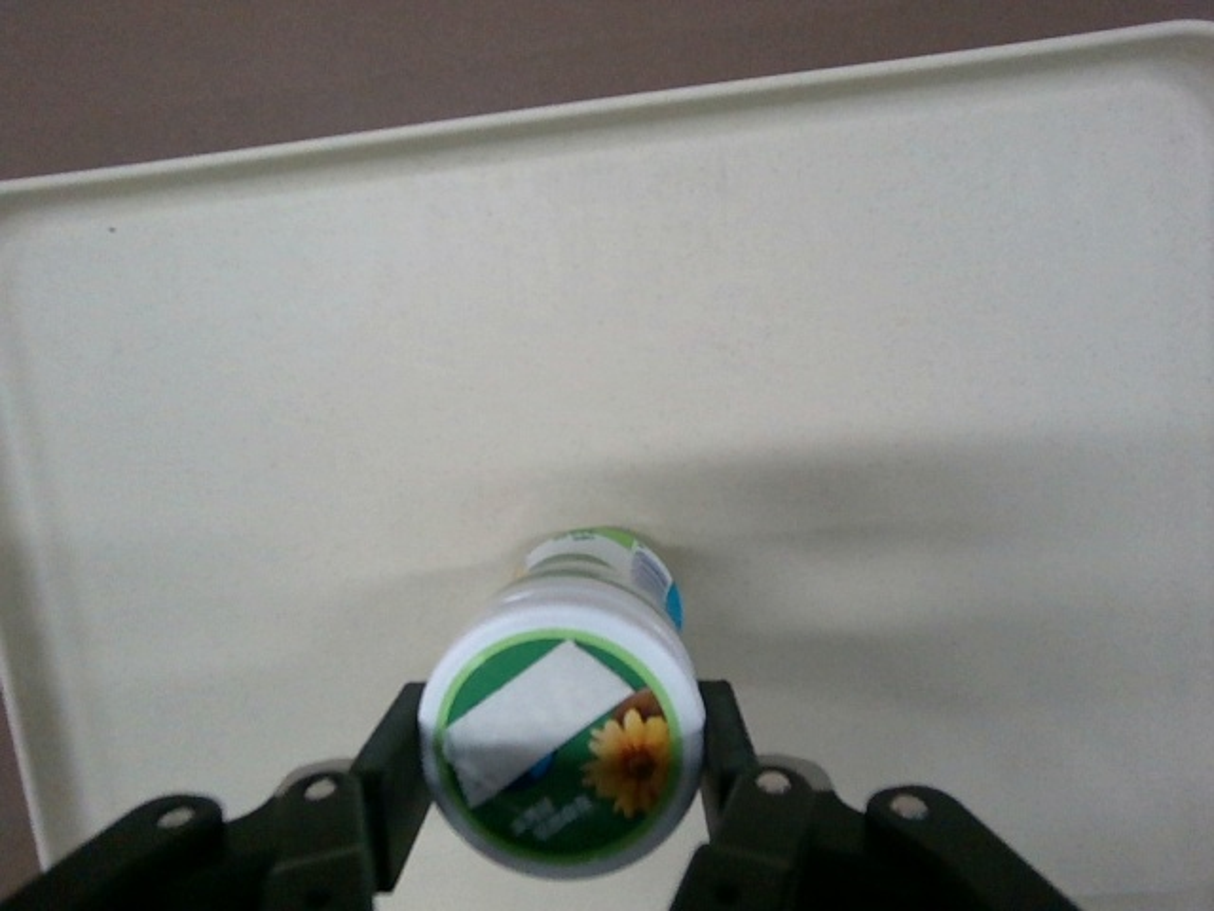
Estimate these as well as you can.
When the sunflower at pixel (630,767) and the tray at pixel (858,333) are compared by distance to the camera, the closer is the sunflower.
